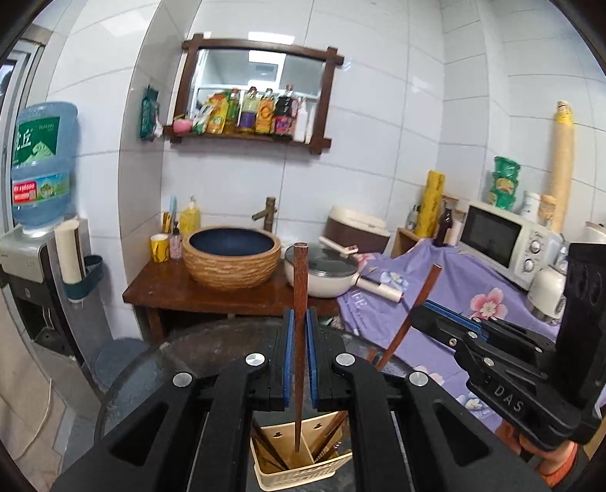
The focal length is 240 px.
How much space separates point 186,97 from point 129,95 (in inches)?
15.28

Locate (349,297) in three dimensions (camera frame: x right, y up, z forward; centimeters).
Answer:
(17.4, -19.0, 85.4)

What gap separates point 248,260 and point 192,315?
0.328 meters

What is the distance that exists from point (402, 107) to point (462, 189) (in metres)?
0.545

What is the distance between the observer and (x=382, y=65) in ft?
3.077

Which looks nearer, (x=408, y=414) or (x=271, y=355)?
(x=408, y=414)

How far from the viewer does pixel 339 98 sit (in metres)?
0.983

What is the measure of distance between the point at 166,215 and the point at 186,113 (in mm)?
490

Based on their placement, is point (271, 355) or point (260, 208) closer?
point (271, 355)

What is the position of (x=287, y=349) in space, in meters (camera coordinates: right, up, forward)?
(-0.006, -0.042, 0.088)

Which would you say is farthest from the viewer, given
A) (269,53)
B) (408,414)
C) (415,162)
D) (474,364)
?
(415,162)

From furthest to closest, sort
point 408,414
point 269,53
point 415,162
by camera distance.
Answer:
point 415,162, point 269,53, point 408,414

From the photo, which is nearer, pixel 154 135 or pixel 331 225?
pixel 154 135

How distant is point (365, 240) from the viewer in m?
0.985

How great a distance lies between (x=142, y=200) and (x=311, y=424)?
0.941 meters

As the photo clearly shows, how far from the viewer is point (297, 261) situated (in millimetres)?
102

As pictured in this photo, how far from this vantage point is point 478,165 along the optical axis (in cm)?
88.8

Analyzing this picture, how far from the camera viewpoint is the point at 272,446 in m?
0.238

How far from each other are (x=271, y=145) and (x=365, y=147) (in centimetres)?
47.0

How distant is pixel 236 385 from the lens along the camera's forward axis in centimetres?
6.5

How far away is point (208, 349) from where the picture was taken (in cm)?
52.2

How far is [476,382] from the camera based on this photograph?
0.265ft

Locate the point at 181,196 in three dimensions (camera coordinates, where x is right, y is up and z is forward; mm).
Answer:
(-576, 237, 1000)
